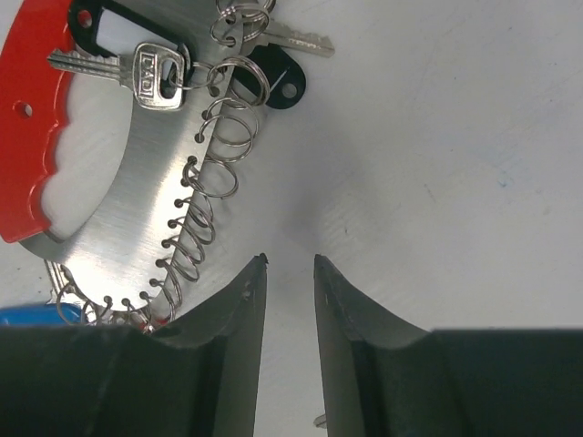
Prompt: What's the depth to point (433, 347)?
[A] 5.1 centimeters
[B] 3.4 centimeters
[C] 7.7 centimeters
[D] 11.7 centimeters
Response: [B]

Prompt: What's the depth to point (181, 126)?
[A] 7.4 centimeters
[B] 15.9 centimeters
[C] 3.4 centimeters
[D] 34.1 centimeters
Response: [B]

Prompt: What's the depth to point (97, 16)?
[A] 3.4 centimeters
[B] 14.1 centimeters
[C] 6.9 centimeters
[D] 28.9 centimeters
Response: [B]

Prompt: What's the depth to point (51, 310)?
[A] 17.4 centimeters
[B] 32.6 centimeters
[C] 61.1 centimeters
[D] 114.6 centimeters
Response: [A]

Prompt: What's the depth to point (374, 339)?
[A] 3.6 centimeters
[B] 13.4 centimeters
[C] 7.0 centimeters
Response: [C]

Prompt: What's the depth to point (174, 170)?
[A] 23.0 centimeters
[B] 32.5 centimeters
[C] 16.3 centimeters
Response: [C]

